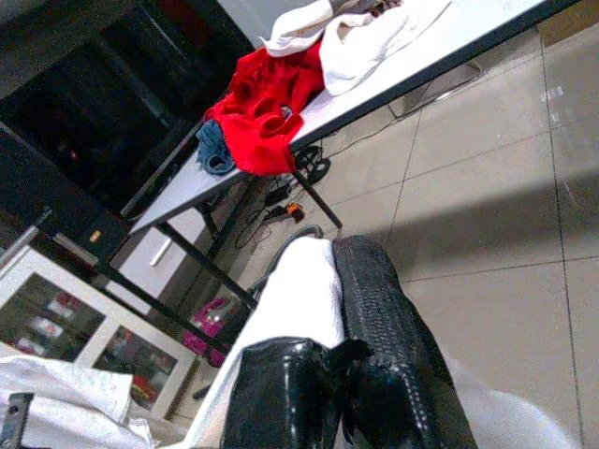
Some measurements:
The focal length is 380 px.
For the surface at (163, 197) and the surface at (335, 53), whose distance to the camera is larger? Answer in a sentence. When the surface at (163, 197) and the surface at (335, 53) are compared by camera distance, the farther is the surface at (163, 197).
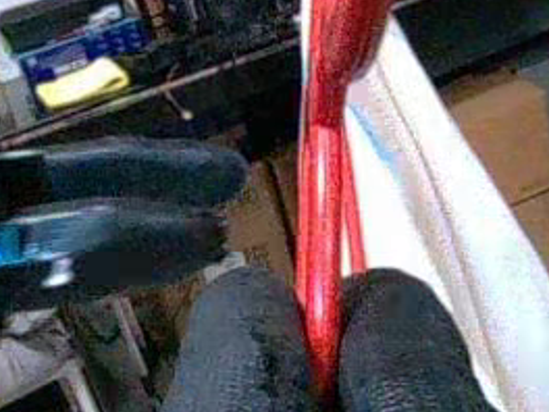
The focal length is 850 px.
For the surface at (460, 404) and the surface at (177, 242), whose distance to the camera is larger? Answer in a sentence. When the surface at (460, 404) and the surface at (177, 242) are compared by camera distance, the farther is the surface at (177, 242).
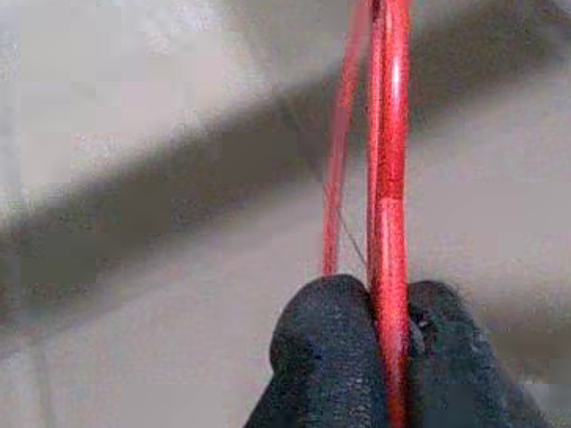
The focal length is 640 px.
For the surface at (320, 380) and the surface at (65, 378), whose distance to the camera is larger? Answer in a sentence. When the surface at (320, 380) and the surface at (65, 378) are compared by camera distance, the farther is the surface at (65, 378).
